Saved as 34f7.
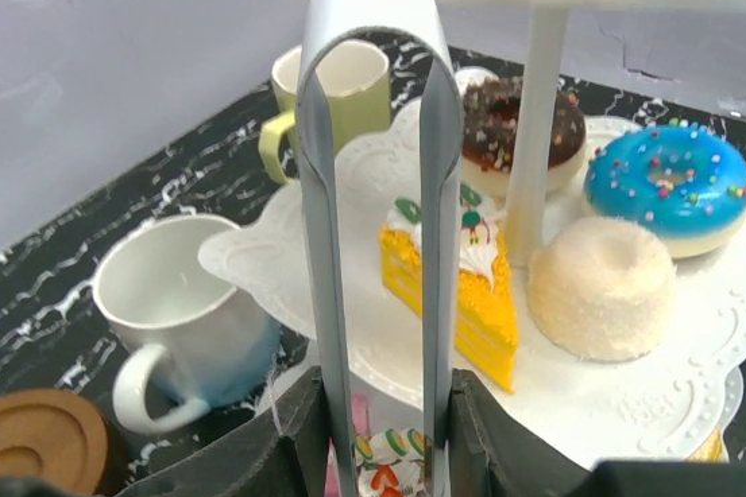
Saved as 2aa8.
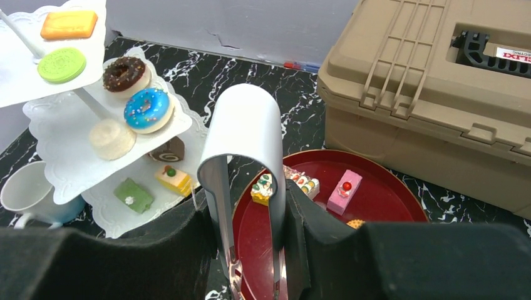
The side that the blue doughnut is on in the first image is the right.
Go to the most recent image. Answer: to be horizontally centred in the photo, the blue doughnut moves right.
